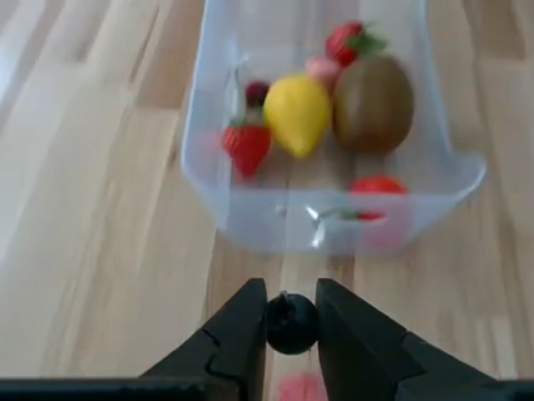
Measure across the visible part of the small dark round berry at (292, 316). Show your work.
Physical size ~ 1.4 cm
Endpoints: (292, 293), (292, 354)
Size in pixels = 354 - 293 = 61 px
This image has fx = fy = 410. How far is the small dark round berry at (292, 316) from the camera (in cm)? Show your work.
Distance = focal length * physical size / size in pixels = 410 * 1.4 / 61 = 9.4 cm
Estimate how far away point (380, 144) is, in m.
0.250
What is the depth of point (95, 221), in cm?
26.6
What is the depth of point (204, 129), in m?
0.294
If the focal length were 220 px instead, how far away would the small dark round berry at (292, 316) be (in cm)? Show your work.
Distance = focal length * physical size / size in pixels = 220 * 1.4 / 61 = 5.0 cm
